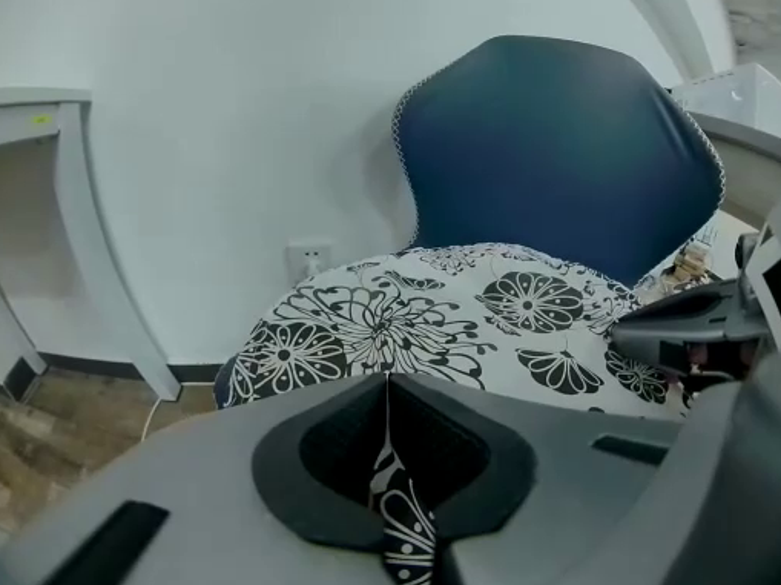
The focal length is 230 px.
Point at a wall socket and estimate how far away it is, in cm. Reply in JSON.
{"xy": [307, 257], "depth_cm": 42.8}
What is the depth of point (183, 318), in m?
0.406
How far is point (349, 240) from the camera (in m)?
0.437
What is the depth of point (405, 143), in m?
0.322
